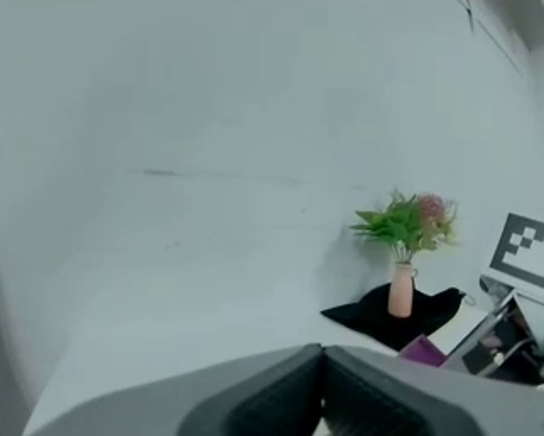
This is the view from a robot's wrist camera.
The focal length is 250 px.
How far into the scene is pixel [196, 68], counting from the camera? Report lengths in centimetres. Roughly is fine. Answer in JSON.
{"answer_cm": 48}

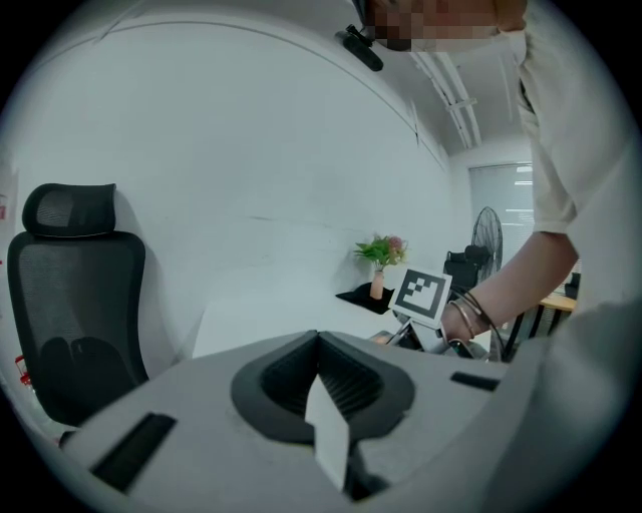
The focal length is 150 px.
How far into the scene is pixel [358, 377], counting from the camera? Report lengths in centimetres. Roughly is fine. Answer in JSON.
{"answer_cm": 6}

